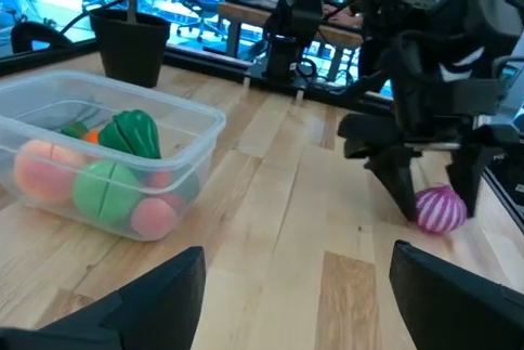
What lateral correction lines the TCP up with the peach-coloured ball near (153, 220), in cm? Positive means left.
9.3
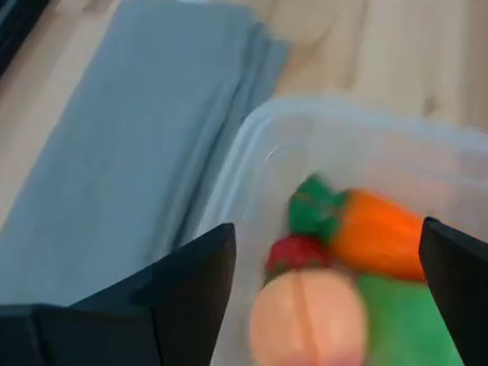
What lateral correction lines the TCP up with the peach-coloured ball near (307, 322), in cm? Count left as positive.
0.4
